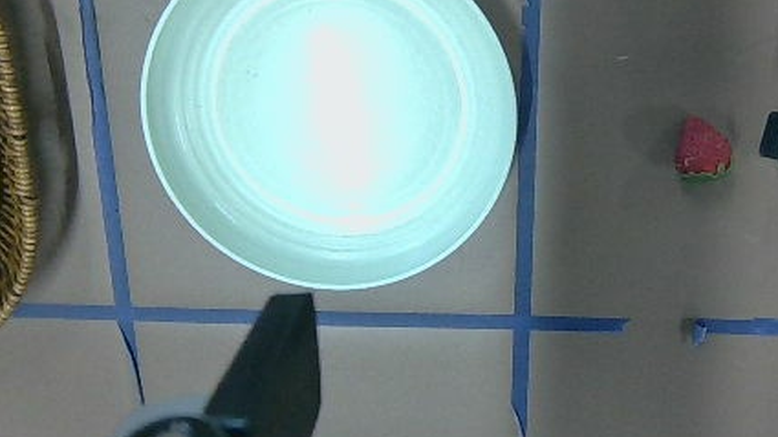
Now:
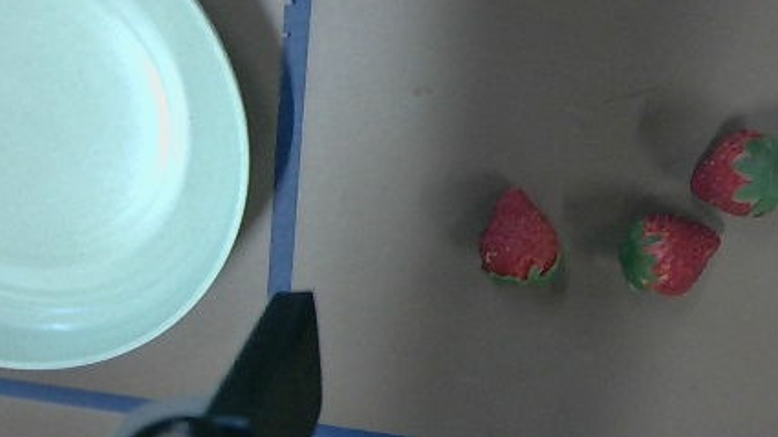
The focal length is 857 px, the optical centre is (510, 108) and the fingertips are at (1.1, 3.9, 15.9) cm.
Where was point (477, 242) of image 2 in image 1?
[669, 160]
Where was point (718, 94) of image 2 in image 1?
out of view
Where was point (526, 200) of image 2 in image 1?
[703, 123]
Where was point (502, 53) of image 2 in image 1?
[676, 20]
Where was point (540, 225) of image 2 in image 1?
[715, 140]
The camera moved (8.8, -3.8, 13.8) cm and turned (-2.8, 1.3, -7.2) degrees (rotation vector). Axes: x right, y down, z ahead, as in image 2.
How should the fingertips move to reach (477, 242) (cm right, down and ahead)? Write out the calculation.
Same point in image 1: (669, 160)
Lens distortion: small
Without the rotation = (669, 160) rotated by (2.8, -1.3, 7.2) degrees = (644, 136)
Disparity in x = 644 − 477 = 167 px
Pixels from centre = 644 − 510 = 134 px
Depth = (focal length × move right − pixels from centre × move ahead) ÷ disparity = (857 × 8.8 − 134 × 13.8) ÷ 167 = (7541.6 − 1849.2) ÷ 167 = 5692.4 ÷ 167 = 34.1 cm
Right of the camera = (x − centre x) × depth ÷ focal length = (477 − 510) × 34.1 ÷ 857 = -1.3 cm
Down from the camera = (y − centre y) × depth ÷ focal length = (242 − 108) × 34.1 ÷ 857 = 5.3 cm
Offset = (right, down, depth) − fingertips = (-1.3, 5.3, 34.1) − (1.1, 3.9, 15.9) = (-2.4, 1.4, 18.2) cm
If I closed now, would that point be between the fingertips? no
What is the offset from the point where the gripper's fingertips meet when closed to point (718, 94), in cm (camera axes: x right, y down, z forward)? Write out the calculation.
Same point in image 1: out of view, so can't triangulate
Depth ≈ 31.9 cm
Right of the camera = (x − centre x) × depth ÷ focal length = (718 − 510) × 31.9 ÷ 857 = 7.7 cm
Down from the camera = (y − centre y) × depth ÷ focal length = (94 − 108) × 31.9 ÷ 857 = -0.5 cm
Offset = (right, down, depth) − fingertips = (7.7, -0.5, 31.9) − (1.1, 3.9, 15.9) = (6.6, -4.4, 16.0) cm
If I closed now, would that point be between the fingertips? no
